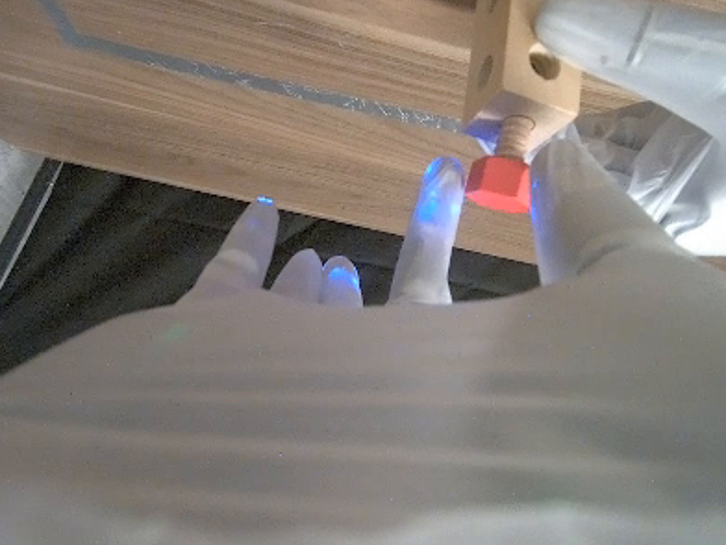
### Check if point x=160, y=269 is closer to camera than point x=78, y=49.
Nope

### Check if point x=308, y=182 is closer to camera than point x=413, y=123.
Nope

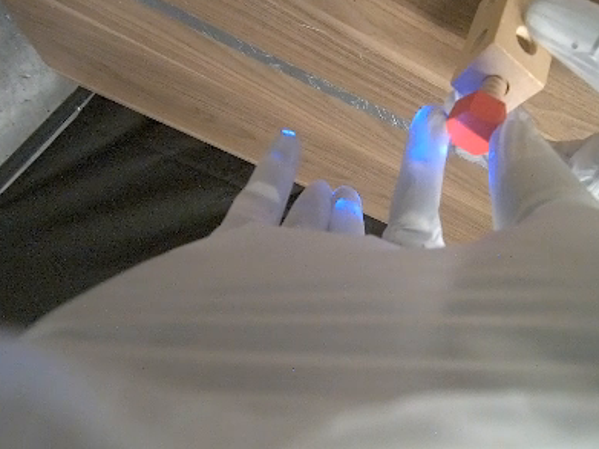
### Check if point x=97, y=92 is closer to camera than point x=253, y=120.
Nope

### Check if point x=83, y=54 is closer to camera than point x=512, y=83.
Nope

